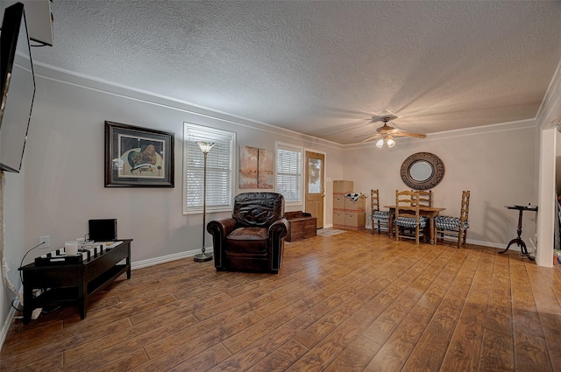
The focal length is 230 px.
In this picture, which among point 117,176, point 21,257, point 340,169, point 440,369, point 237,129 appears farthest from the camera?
point 340,169

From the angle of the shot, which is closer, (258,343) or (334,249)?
(258,343)

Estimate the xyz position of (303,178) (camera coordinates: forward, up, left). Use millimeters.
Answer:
(5570, 172, -568)

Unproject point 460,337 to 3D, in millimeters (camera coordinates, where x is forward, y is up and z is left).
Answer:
(1696, -1130, -1342)

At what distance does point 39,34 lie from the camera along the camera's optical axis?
1.68 metres

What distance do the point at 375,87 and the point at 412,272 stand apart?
2433mm

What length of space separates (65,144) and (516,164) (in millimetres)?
7010

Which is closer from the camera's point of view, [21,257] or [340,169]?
[21,257]

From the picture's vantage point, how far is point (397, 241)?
4.71m

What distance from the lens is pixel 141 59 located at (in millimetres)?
2336

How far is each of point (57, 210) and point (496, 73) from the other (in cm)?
503

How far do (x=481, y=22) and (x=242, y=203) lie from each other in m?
3.24

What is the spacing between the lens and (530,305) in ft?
7.14

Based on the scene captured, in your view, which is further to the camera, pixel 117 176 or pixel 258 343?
pixel 117 176

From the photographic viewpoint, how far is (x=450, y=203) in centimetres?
495

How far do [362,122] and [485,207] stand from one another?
2994 millimetres

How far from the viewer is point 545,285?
104 inches

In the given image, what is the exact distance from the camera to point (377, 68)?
2.41m

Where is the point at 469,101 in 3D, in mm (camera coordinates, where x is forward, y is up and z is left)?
(3264, 1206, -2707)

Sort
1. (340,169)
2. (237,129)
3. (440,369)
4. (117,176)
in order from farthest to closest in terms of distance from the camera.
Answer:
(340,169), (237,129), (117,176), (440,369)

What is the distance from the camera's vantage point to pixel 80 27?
187 centimetres

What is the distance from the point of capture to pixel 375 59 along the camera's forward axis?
7.37 ft

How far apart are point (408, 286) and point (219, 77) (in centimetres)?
323
